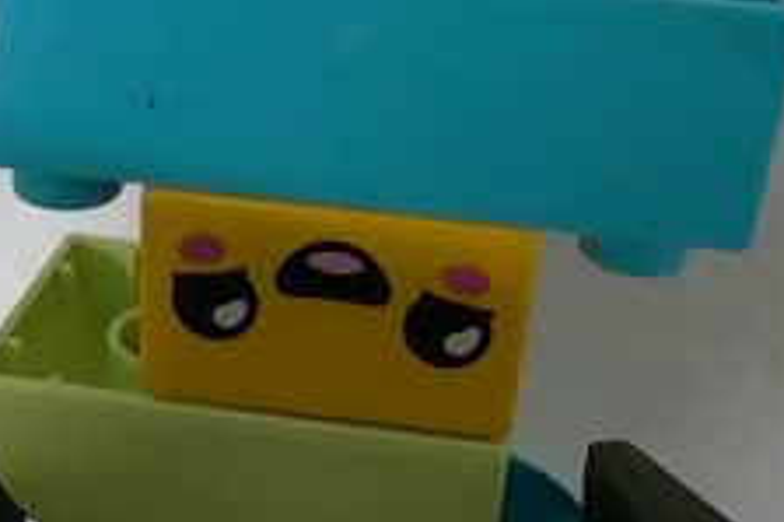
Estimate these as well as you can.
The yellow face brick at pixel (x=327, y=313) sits 11 centimetres from the camera.
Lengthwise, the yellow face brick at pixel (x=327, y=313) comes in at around 3 centimetres.
